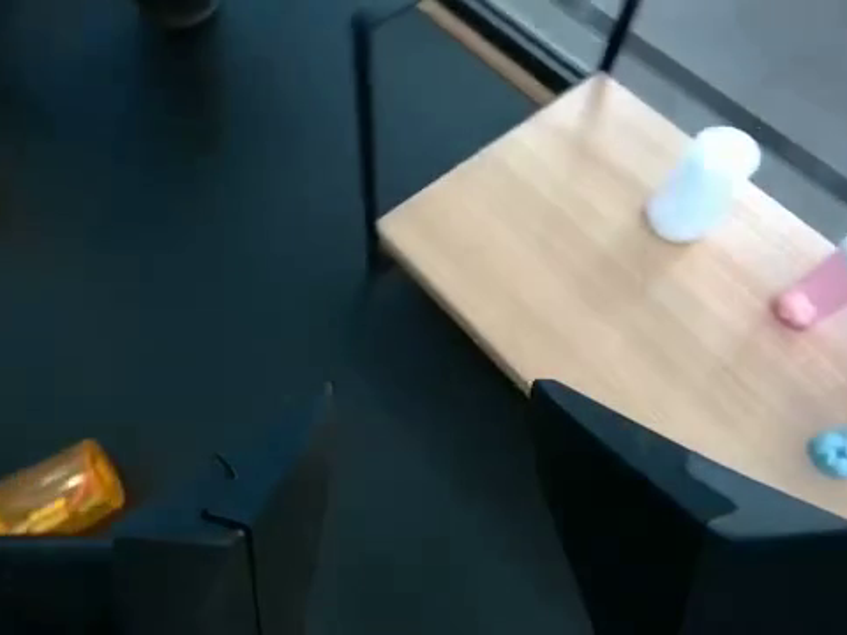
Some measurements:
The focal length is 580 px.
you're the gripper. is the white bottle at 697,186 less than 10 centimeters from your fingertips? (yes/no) no
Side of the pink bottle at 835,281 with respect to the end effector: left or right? right
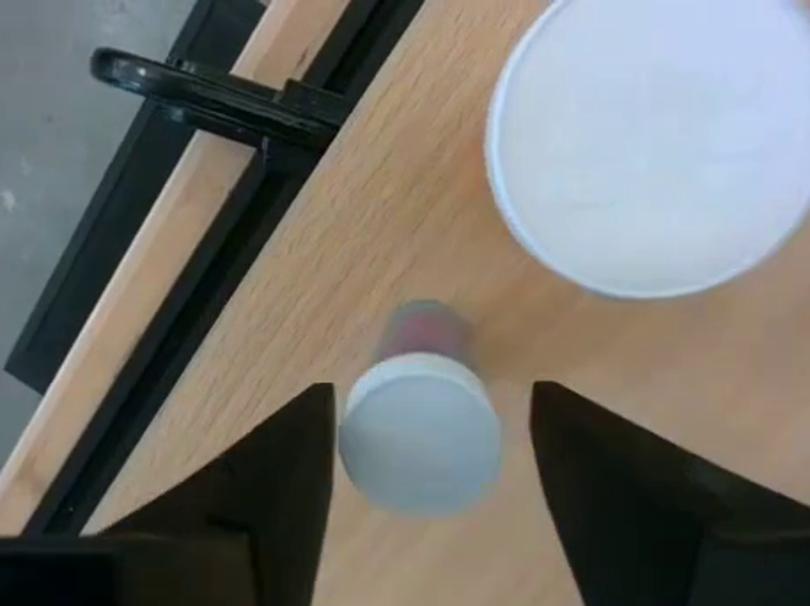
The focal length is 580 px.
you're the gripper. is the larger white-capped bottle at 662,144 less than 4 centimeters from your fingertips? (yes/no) no
